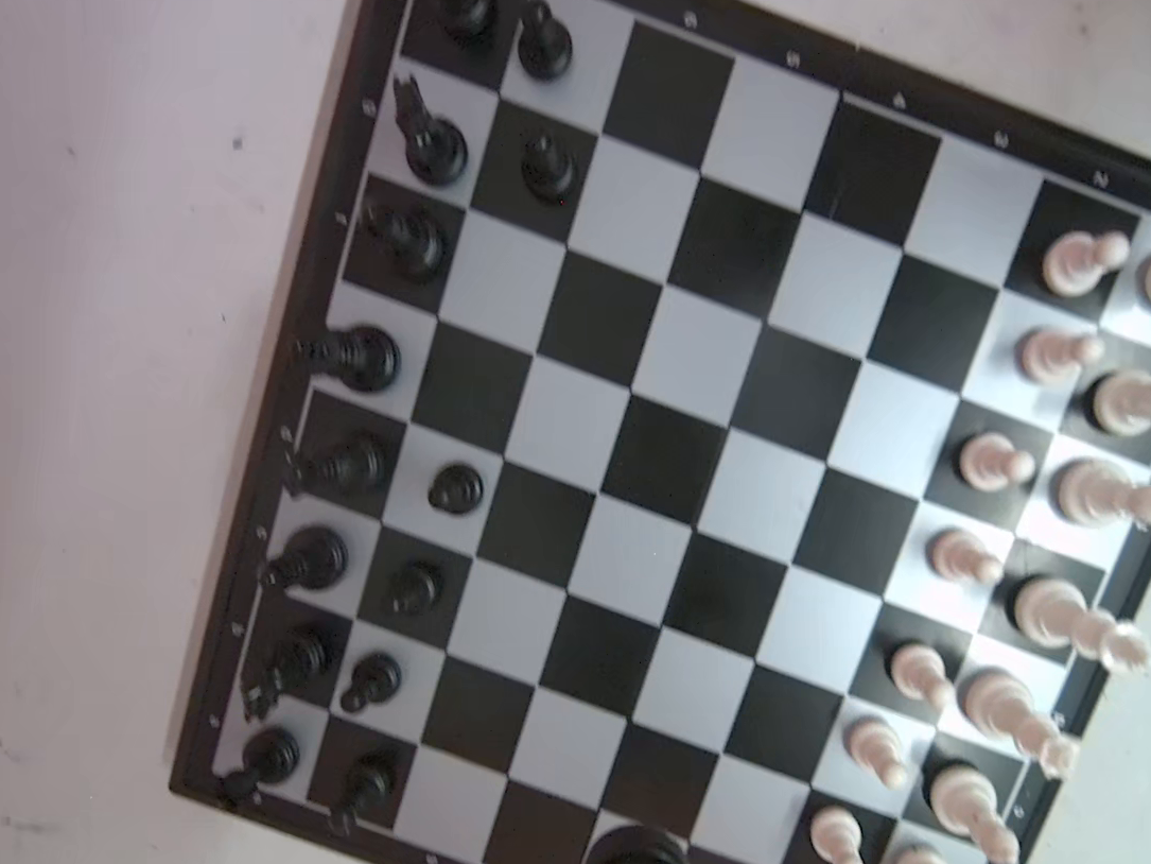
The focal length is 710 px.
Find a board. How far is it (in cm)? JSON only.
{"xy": [711, 365], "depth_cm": 22.0}
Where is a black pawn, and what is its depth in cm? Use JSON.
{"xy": [541, 42], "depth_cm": 20.1}
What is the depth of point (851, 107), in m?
0.210
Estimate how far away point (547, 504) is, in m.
0.227
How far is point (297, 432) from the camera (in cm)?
22.7
